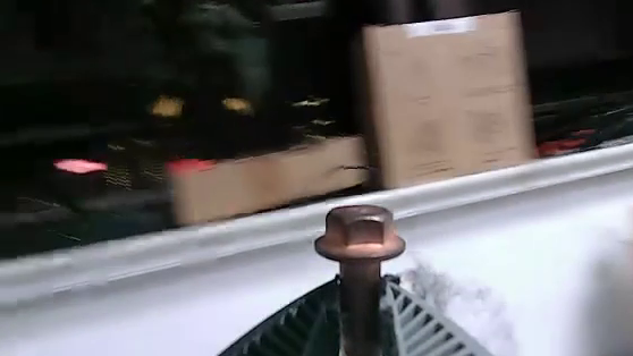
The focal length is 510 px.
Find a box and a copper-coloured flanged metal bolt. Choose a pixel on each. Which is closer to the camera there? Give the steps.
Box: pixel (446, 93), depth ≈ 61.0 cm
Copper-coloured flanged metal bolt: pixel (360, 238), depth ≈ 12.2 cm
Depths: 12.2 < 61.0
Answer: copper-coloured flanged metal bolt
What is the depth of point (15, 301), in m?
0.475
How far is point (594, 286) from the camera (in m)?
0.726
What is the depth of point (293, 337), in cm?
10.8
